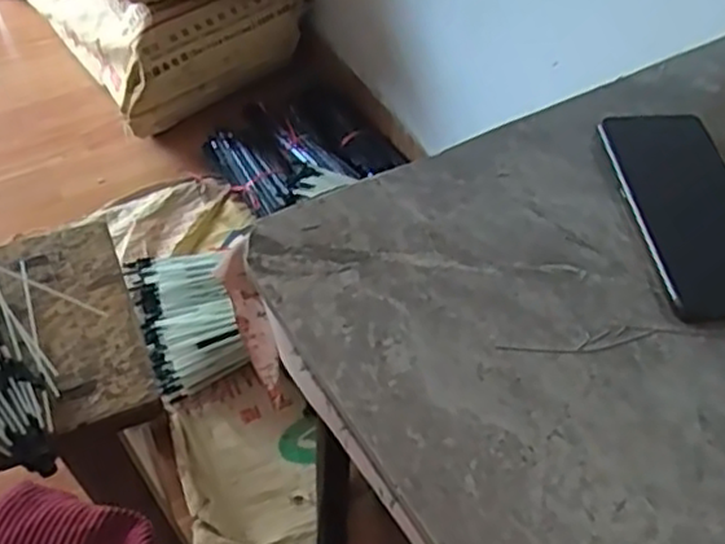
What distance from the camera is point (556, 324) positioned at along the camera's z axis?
1.393 ft

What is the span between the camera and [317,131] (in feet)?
5.452

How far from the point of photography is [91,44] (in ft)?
5.448

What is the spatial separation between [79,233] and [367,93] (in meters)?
0.926

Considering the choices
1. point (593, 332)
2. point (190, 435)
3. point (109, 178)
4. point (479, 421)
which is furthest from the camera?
point (109, 178)

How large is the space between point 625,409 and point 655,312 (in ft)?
0.231

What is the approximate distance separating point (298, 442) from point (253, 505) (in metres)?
0.121

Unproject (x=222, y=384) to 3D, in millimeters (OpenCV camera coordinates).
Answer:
(-228, 183, 1268)

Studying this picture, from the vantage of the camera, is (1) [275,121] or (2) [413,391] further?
(1) [275,121]

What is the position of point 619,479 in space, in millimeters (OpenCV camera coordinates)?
(125, 101, 368)

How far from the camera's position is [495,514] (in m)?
0.355

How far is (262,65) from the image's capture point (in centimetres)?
167.0

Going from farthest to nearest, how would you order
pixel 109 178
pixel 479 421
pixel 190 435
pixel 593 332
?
pixel 109 178 > pixel 190 435 > pixel 593 332 > pixel 479 421

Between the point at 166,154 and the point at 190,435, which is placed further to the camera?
the point at 166,154

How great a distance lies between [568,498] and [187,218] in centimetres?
125.9

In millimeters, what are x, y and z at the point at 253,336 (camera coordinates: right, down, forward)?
(-75, 44, 536)

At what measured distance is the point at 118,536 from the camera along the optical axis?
28.1 centimetres

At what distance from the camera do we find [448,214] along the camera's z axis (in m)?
0.472

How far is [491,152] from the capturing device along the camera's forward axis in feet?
1.674

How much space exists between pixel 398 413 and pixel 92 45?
1486 millimetres

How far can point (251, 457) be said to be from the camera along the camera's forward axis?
1.185m

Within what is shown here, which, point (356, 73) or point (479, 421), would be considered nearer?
point (479, 421)

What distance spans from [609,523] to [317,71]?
57.57 inches
